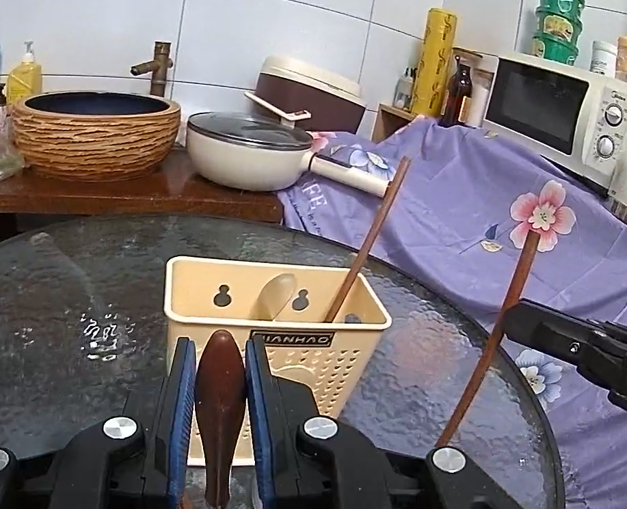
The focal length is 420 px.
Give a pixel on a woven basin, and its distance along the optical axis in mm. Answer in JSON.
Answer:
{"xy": [94, 136], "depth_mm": 673}

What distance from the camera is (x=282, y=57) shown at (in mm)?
1016

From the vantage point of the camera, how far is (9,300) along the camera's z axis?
1.297 ft

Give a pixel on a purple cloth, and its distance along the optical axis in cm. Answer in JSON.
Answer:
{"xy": [497, 225], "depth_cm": 90.3}

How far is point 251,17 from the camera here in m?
1.074

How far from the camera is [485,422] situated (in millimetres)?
427

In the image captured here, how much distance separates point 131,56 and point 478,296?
1.053m

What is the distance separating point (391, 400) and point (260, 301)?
0.216 metres

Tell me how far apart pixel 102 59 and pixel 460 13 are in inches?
46.15

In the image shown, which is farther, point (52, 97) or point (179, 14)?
point (179, 14)

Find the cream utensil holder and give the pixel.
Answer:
[292, 367]

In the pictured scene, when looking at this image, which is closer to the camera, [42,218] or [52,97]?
[42,218]

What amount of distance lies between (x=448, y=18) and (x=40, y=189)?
1226 mm

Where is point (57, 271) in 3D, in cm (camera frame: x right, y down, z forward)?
(-33.2, 2.5, 47.5)

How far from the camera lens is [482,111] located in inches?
43.33

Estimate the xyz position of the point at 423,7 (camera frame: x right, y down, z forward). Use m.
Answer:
(0.434, -0.851, 1.270)

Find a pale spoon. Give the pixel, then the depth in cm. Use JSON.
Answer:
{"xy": [275, 294], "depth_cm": 31.1}

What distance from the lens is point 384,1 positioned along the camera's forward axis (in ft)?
3.956

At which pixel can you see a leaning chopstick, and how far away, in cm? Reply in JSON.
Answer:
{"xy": [368, 246], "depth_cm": 31.4}

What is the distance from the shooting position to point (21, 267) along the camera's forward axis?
45.7cm

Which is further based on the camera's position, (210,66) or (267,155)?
(210,66)

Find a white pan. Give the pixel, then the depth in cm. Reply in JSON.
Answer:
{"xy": [251, 149], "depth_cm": 80.0}

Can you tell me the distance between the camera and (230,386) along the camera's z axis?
116mm
